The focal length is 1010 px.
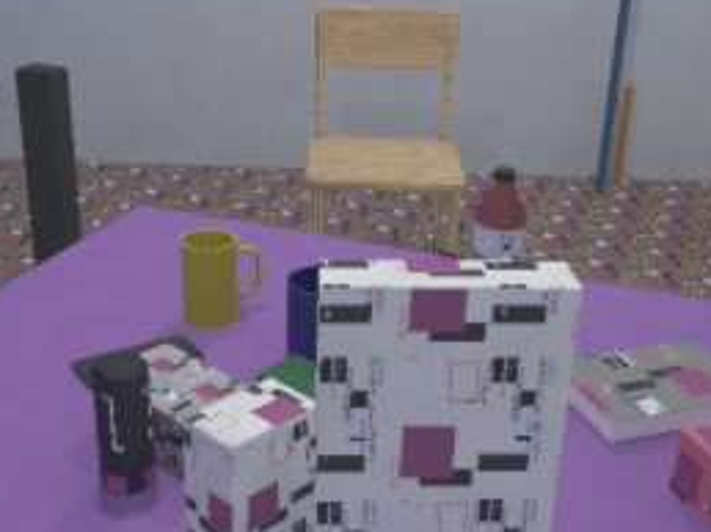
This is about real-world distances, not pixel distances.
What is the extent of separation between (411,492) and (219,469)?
0.155 m

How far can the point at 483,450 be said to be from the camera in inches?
31.38

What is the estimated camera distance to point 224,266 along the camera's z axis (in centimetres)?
129.4

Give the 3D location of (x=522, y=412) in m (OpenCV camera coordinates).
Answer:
(0.130, 0.114, 0.785)

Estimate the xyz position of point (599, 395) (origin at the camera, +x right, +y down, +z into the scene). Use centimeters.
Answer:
(27.6, 14.7, 113.9)

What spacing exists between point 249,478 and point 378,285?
0.203m

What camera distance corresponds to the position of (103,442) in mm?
967

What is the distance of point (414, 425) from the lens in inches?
30.88

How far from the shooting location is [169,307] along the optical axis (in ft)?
4.519

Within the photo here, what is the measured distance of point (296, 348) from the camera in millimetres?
1213

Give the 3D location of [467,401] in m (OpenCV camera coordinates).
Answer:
(0.086, 0.104, 0.778)

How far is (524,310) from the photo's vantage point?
0.750 metres

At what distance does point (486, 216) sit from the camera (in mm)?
1371

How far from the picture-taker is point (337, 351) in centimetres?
75.4
